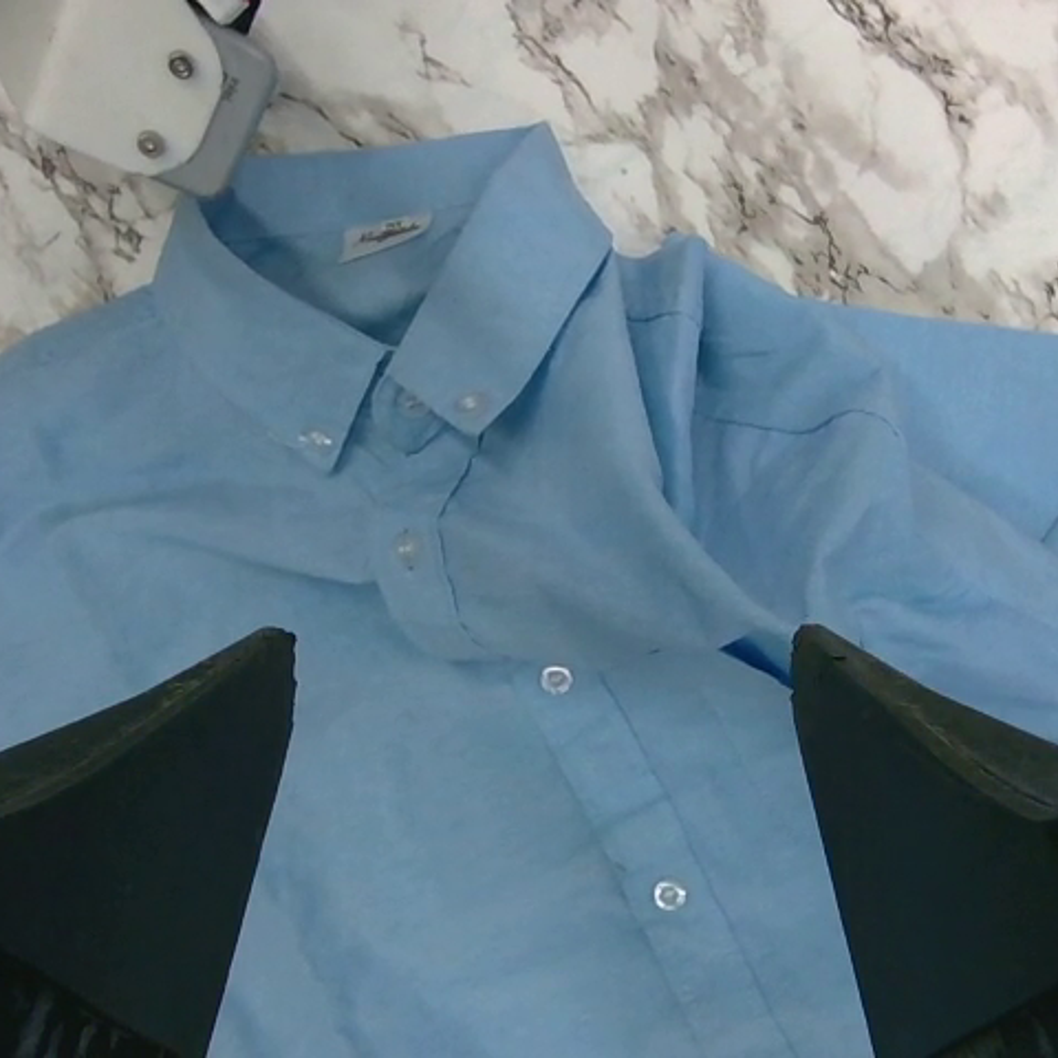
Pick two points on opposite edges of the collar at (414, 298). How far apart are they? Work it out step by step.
Real span: about 14.6 cm
Endpoints: (172, 326), (590, 279)
Apparent span = sqrt((590 - 172)^2 + (326 - 279)^2) = 421 px
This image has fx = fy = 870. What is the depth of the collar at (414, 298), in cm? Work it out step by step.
Depth = focal length * real span / apparent span = 870 * 14.6 / 421 = 30.2 cm
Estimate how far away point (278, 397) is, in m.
0.29
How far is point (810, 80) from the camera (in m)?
0.32
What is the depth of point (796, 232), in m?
0.32
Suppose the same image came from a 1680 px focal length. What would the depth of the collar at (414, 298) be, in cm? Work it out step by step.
Depth = focal length * real span / apparent span = 1680 * 14.6 / 421 = 58.3 cm
